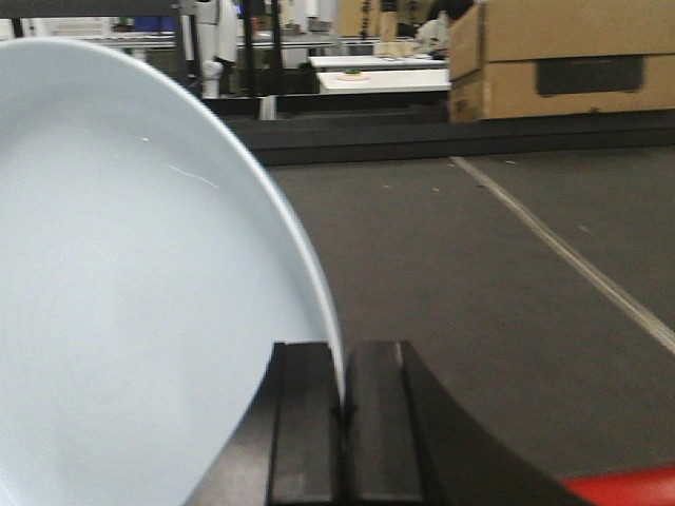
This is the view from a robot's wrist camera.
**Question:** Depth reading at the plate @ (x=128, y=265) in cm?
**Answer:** Approximately 16 cm.

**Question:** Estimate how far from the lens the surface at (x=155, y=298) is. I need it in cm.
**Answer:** Approximately 16 cm.

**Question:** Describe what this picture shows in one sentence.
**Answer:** A large, pale, rounded object fills the left side of a close-up view over a dark grey surface, with dark gripper fingers at the bottom and cardboard boxes and a cluttered room in the background.

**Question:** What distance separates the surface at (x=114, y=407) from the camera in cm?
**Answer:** Approximately 16 cm.

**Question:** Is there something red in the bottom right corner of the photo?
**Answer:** Yes, part of a red object is visible there.

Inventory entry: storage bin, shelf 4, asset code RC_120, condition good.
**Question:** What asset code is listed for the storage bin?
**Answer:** The asset code listed is RC_120.

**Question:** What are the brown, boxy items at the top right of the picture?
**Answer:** Cardboard boxes

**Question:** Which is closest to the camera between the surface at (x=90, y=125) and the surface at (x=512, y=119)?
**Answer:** The surface at (x=90, y=125).

